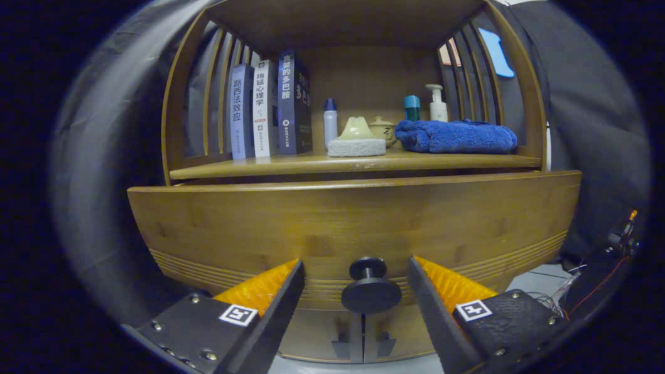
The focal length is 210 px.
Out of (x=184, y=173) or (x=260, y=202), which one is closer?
(x=260, y=202)

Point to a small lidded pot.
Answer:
[382,130]

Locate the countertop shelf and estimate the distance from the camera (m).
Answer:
[351,165], 0.201 m

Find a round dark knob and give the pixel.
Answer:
[370,284]

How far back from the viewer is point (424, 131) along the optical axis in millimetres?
256

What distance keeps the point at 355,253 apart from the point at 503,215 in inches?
5.10

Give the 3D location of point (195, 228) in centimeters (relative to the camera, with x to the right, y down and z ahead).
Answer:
(-12.6, 4.3, 15.3)

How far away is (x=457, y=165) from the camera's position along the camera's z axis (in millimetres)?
192

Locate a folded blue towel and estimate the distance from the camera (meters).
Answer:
[456, 136], 0.231 meters

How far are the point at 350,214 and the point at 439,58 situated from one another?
612mm

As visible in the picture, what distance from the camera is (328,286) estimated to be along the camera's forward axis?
0.494ft

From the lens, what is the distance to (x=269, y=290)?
0.338 feet

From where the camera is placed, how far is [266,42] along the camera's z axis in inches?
15.87

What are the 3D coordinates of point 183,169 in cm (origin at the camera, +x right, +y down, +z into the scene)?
(-22.2, -2.8, 24.3)

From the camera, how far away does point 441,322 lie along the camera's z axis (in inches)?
2.52

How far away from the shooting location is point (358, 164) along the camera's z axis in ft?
0.658

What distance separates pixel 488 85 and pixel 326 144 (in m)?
0.386

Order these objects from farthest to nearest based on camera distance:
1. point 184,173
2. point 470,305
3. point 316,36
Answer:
point 316,36, point 184,173, point 470,305

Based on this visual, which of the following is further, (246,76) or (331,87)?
(331,87)

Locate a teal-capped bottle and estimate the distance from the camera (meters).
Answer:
(412, 108), 0.411 meters

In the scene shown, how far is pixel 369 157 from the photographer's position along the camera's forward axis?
22.2 centimetres

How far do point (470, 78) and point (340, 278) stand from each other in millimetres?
501

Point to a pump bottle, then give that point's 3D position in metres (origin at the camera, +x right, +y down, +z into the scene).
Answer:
(436,103), at (0.244, -0.233, 0.412)
